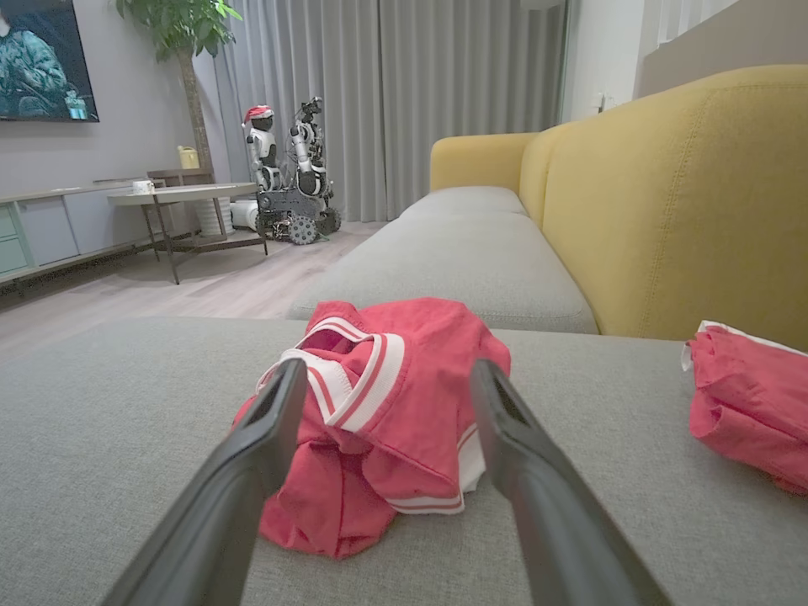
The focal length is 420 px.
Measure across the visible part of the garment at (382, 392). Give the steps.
Actual size ≈ 15.5 cm
Edge pixels: (380, 305), (387, 525)
Size in pixels = sqrt((387 - 380)^2 + (525 - 305)^2) = 220 px
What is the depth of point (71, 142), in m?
2.447
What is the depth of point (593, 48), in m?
2.194
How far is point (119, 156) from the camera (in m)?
2.784
